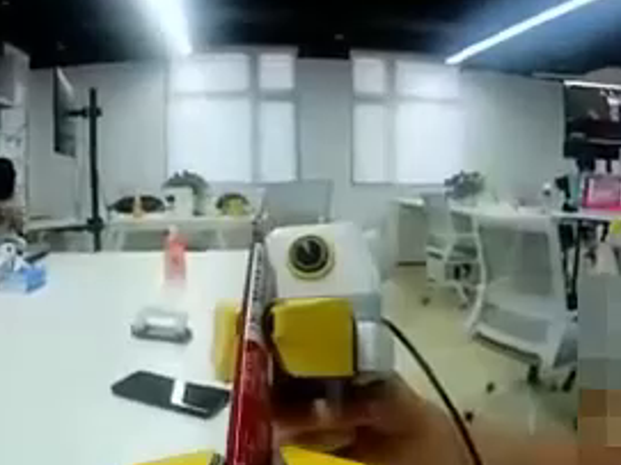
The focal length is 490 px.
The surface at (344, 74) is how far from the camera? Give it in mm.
5490 millimetres.
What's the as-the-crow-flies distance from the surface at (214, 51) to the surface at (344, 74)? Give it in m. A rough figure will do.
1.57 metres.
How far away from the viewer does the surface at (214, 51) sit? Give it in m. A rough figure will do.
5.38 metres.
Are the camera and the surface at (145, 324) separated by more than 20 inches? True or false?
True.
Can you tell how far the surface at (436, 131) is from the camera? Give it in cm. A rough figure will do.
558 centimetres.
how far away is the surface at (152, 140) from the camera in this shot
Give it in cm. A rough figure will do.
526 centimetres.
